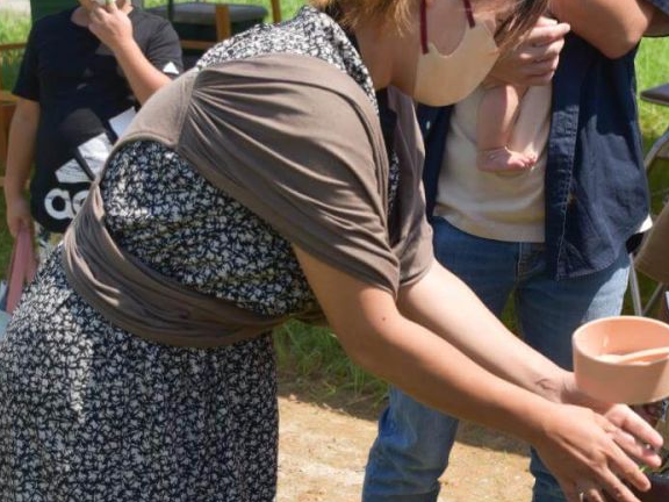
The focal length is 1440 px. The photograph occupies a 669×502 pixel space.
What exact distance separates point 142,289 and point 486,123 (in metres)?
0.90

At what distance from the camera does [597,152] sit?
256cm

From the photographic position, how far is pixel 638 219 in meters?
2.62

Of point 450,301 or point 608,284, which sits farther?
point 608,284

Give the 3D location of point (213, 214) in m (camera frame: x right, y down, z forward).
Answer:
(-0.14, -0.04, 1.73)

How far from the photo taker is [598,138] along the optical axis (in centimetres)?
256

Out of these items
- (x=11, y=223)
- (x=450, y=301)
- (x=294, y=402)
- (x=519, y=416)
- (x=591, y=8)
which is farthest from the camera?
(x=294, y=402)

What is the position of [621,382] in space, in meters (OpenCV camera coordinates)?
(0.34, 0.16, 1.70)

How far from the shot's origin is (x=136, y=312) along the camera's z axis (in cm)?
181

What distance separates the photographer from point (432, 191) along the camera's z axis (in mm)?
2594

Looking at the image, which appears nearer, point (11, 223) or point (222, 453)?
point (222, 453)

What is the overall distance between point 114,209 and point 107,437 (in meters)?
0.29

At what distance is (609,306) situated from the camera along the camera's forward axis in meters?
2.58

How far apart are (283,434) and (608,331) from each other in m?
2.58

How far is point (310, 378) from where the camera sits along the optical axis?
4684mm

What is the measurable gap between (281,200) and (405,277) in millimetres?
366

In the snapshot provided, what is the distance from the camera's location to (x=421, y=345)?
170 cm

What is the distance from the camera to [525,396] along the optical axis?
5.53 ft

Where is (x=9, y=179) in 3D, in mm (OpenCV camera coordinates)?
(-817, -181, 3723)

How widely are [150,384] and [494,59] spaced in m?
0.59

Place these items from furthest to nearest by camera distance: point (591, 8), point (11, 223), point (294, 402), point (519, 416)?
1. point (294, 402)
2. point (11, 223)
3. point (591, 8)
4. point (519, 416)

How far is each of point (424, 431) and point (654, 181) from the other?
3.85 m
